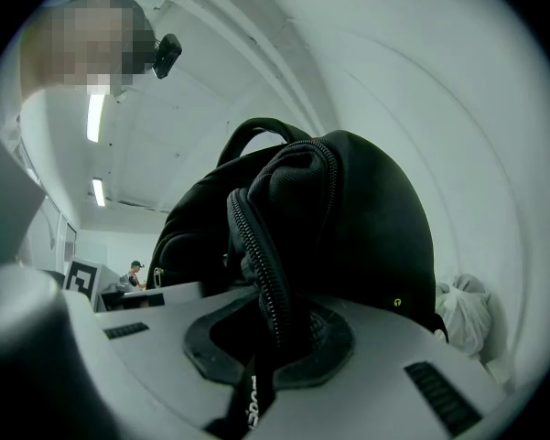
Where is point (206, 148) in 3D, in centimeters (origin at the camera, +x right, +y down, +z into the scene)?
(-129.5, -135.0, 229.5)

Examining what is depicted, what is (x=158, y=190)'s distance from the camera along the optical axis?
294.2 centimetres

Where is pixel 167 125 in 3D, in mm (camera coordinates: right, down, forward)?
(-1705, -1494, 1606)

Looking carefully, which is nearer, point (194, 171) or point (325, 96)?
point (325, 96)

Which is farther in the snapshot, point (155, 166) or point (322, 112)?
point (155, 166)

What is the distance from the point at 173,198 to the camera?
3464 mm

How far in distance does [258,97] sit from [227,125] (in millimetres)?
685

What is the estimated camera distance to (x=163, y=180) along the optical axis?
105.84 inches

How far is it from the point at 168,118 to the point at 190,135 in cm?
47.6

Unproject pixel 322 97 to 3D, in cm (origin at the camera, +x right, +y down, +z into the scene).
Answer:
(65.3, -169.9, 148.7)

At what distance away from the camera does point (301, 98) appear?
1268 millimetres

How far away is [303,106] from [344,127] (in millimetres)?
624

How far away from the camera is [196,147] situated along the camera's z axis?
7.234ft

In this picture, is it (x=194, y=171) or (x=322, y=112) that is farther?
(x=194, y=171)

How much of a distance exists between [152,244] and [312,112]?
16.770ft

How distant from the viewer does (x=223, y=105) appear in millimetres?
1619

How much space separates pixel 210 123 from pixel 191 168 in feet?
4.01

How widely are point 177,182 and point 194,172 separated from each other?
60.0cm

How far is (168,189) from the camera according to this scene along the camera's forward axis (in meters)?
3.04

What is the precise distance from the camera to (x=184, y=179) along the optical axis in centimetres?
290.8

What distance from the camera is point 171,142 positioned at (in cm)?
191.7
